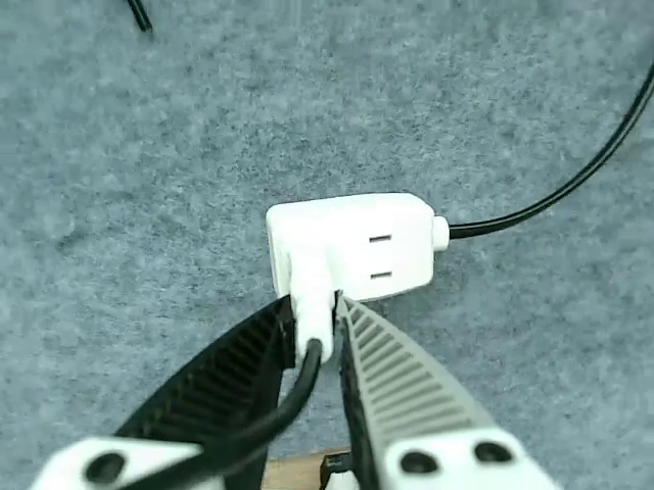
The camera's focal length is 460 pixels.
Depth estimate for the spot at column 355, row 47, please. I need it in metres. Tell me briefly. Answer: 0.154 metres or so.
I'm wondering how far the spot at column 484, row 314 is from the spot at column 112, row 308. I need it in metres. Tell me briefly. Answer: About 0.151 metres apart.
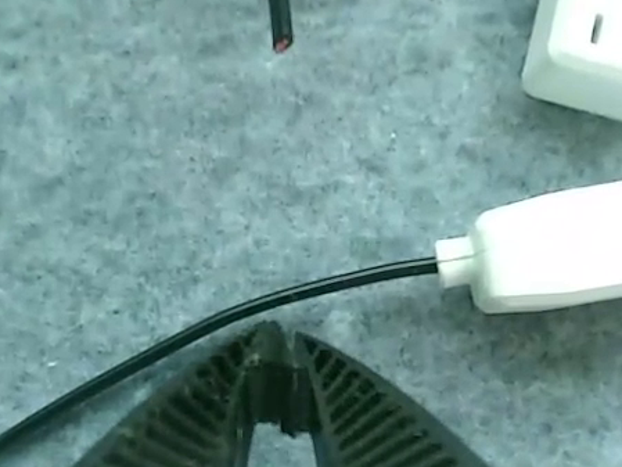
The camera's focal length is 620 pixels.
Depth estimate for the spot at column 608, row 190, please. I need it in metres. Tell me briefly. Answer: 0.120 metres or so.
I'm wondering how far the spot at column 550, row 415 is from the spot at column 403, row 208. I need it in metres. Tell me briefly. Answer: About 0.055 metres apart.
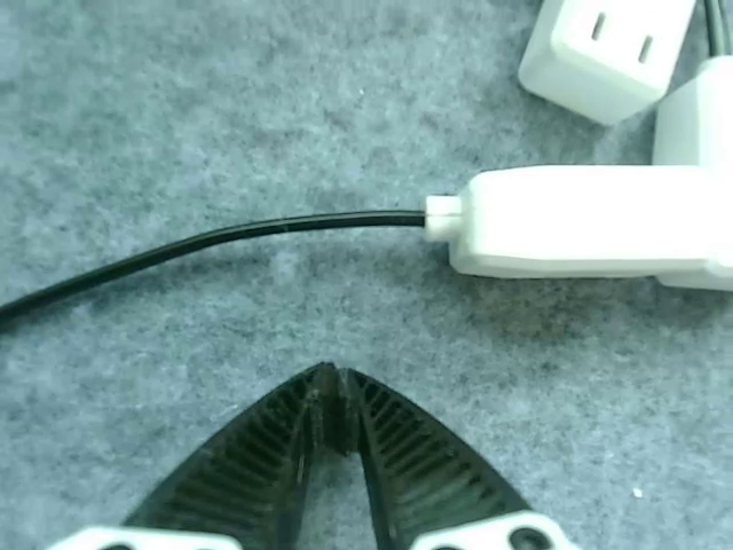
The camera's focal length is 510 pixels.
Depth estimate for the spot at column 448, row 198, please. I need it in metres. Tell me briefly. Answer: 0.110 metres or so.
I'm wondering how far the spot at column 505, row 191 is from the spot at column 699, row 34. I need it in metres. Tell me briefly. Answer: About 0.085 metres apart.
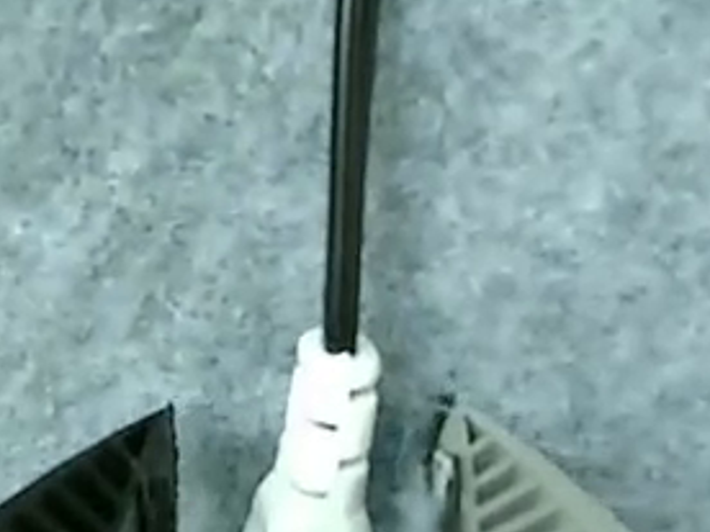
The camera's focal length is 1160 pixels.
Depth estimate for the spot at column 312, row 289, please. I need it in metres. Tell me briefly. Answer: 0.117 metres or so.
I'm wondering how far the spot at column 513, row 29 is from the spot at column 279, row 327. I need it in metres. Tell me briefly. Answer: About 0.037 metres apart.
